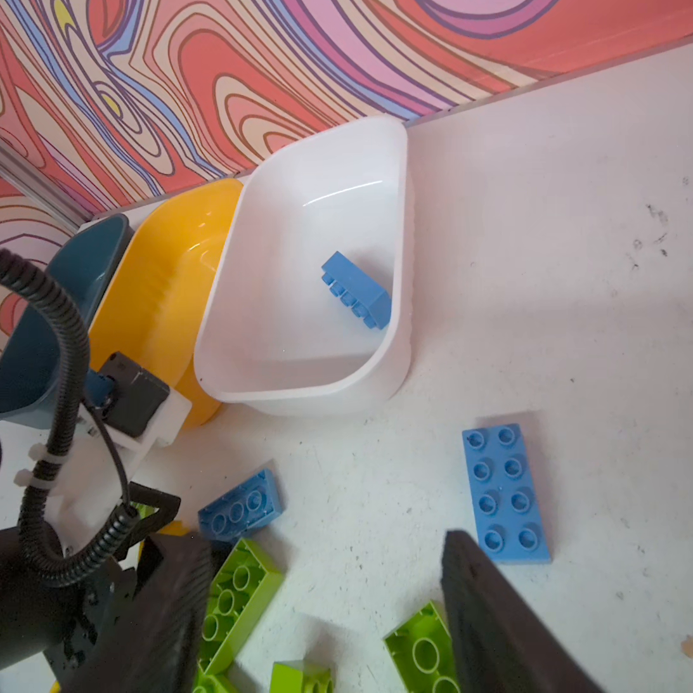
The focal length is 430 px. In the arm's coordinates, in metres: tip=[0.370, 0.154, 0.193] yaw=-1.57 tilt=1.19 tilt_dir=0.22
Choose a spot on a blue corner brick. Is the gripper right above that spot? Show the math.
Blue corner brick: pixel (501, 491)
Going straight down, the gripper lands at: (480, 618)
Error right in the image ≈ 0.027 m
Error up in the image ≈ 0.051 m
Image right, in the arm's axes = (cos(yaw), sin(yaw)) = (cos(-1.57), sin(-1.57)) = (0.001, -1.000)
Image up, in the arm's axes = (-sin(yaw), cos(yaw)) = (1.000, 0.001)
Move = error right · image right + error up · image up = 0.027 · (0.001, -1.000) + 0.051 · (1.000, 0.001) = (0.051, -0.027) m
New position = tip + move = (0.370, 0.154) + (0.051, -0.027) = (0.421, 0.127) m
Length of the move = √(0.051² + (-0.027)²) = 0.058 m
Lined up (within 0.02 m)? 0.058 ≥ 0.02, so no
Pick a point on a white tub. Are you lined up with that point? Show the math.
White tub: pixel (290, 356)
Going straight down, the gripper lands at: (480, 618)
Error right in the image ≈ -0.115 m
Error up in the image ≈ 0.180 m
Image right, in the arm's axes = (cos(yaw), sin(yaw)) = (cos(-1.57), sin(-1.57)) = (0.001, -1.000)
Image up, in the arm's axes = (-sin(yaw), cos(yaw)) = (1.000, 0.001)
Move = error right · image right + error up · image up = -0.115 · (0.001, -1.000) + 0.180 · (1.000, 0.001) = (0.180, 0.115) m
New position = tip + move = (0.370, 0.154) + (0.180, 0.115) = (0.550, 0.269) m
Length of the move = √(0.180² + 0.115²) = 0.214 m
Lined up (within 0.02 m)? 0.214 ≥ 0.02, so no
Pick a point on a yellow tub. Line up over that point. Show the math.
Yellow tub: pixel (150, 310)
Going straight down, the gripper lands at: (480, 618)
Error right in the image ≈ -0.296 m
Error up in the image ≈ 0.285 m
Image right, in the arm's axes = (cos(yaw), sin(yaw)) = (cos(-1.57), sin(-1.57)) = (0.001, -1.000)
Image up, in the arm's axes = (-sin(yaw), cos(yaw)) = (1.000, 0.001)
Move = error right · image right + error up · image up = -0.296 · (0.001, -1.000) + 0.285 · (1.000, 0.001) = (0.285, 0.296) m
New position = tip + move = (0.370, 0.154) + (0.285, 0.296) = (0.655, 0.450) m
Length of the move = √(0.285² + 0.296²) = 0.411 m
Lined up already (within 0.02 m)? 0.411 ≥ 0.02, so no
